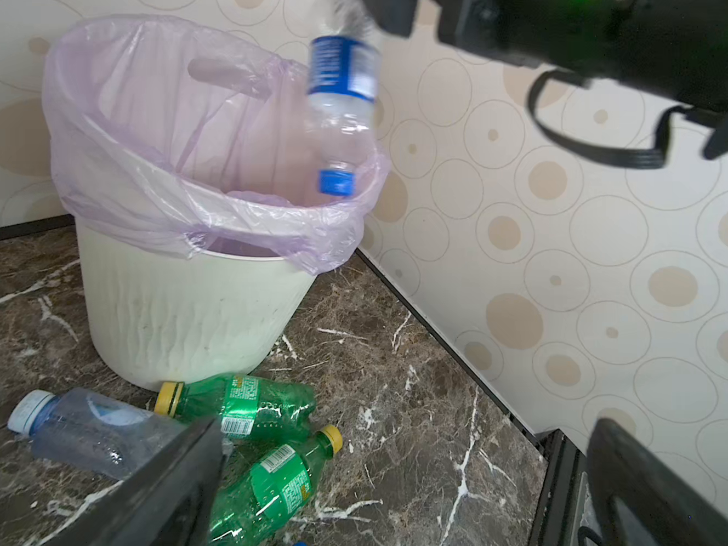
[request] Would translating the round cream-white ribbed plastic bin seen at 184,319 in the image's +x direction increase its horizontal distance from the gripper? Answer yes or no.
[reply] no
[request] Is the bottle seen at 261,502 farther right than the robot hand? Answer yes or no.
[reply] no
[request] Based on this camera view, which vertical direction (up or down) moves the gripper away from the bottle seen at 261,502?
[reply] up
